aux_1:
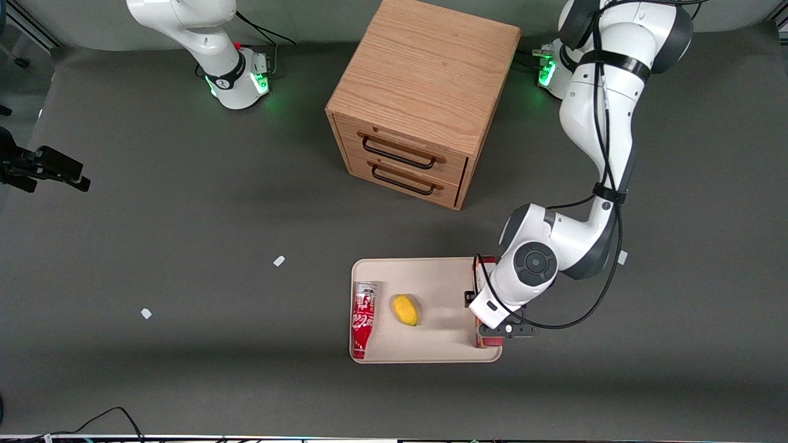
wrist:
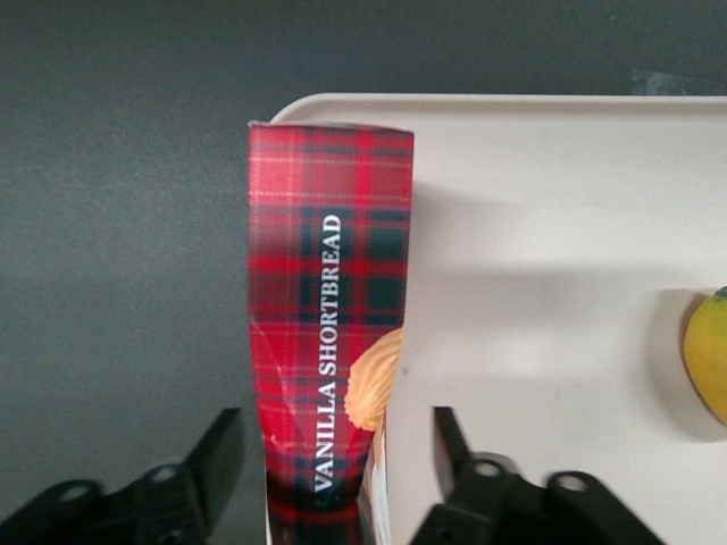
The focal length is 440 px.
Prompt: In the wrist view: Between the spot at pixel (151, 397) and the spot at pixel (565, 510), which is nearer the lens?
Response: the spot at pixel (565, 510)

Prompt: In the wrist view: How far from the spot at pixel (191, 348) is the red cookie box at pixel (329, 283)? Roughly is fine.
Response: 0.13 metres

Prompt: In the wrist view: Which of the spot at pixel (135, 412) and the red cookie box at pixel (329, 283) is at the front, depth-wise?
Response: the red cookie box at pixel (329, 283)

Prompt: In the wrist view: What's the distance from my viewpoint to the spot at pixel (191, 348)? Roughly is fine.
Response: 0.21 metres

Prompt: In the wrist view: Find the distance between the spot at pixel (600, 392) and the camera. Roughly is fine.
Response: 0.22 metres

